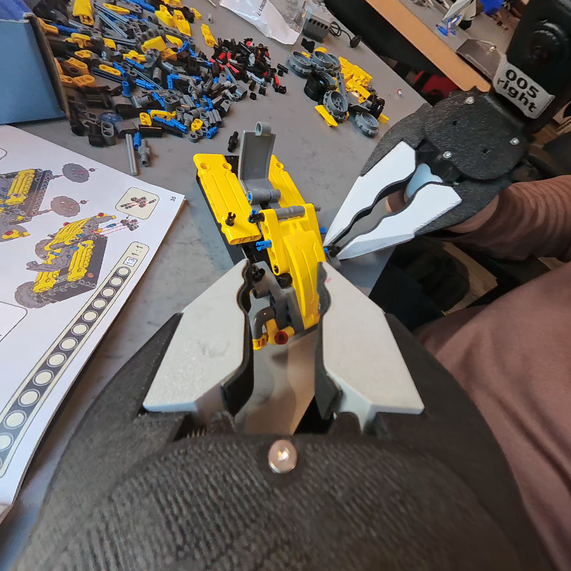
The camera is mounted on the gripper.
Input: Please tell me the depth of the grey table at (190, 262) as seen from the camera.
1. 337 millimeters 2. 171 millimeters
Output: 2. 171 millimeters
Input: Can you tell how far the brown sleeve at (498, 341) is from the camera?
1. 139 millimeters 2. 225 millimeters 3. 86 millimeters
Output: 2. 225 millimeters
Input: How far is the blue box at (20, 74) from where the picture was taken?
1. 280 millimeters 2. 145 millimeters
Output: 2. 145 millimeters
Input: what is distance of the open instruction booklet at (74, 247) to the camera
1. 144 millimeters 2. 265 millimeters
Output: 1. 144 millimeters
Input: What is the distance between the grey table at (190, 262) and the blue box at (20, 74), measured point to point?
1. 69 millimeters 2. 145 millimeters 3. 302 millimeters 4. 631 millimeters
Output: 2. 145 millimeters
